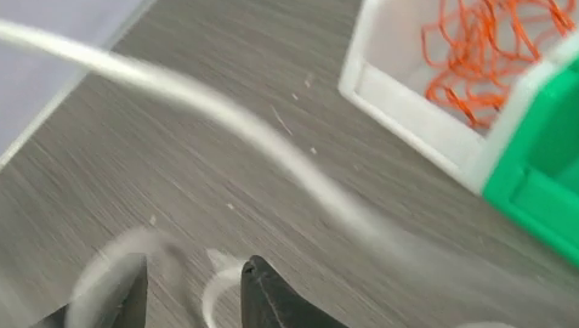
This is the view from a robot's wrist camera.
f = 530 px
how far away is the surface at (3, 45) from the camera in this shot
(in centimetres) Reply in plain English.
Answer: Roughly 56.3 cm.
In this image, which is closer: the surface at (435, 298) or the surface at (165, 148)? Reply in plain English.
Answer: The surface at (435, 298) is closest.
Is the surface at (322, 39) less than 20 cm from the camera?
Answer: No.
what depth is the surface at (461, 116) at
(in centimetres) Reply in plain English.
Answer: Around 36.3 cm.
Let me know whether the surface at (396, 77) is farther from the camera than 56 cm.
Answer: No.
